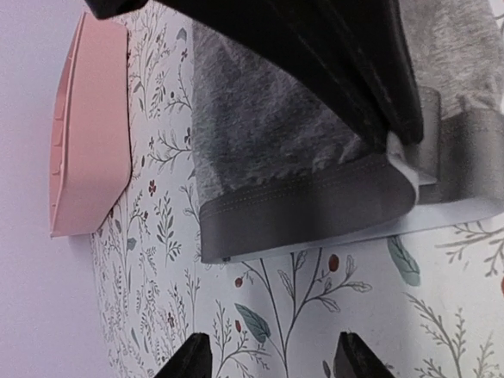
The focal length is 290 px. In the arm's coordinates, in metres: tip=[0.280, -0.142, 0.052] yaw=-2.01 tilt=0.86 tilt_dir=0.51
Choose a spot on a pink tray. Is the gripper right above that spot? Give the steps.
Pink tray: at (90, 164)
Spot straight below the gripper: (344, 309)
Gap right in the picture: about -0.256 m
Gap up in the picture: about 0.089 m
Picture right, in the arm's axes = (cos(yaw), sin(yaw)) = (cos(-2.01), sin(-2.01)) = (-0.425, -0.905)
Picture up, in the arm's axes = (-sin(yaw), cos(yaw)) = (0.905, -0.425)
Move = gap right * picture right + gap up * picture up = -0.256 * (-0.425, -0.905) + 0.089 * (0.905, -0.425) = (0.189, 0.194) m
New position = tip + move = (0.280, -0.142) + (0.189, 0.194) = (0.469, 0.052) m
Distance to move = sqrt(0.189^2 + 0.194^2) = 0.271 m
Lined up (within 0.02 m)? 0.271 >= 0.02, so no
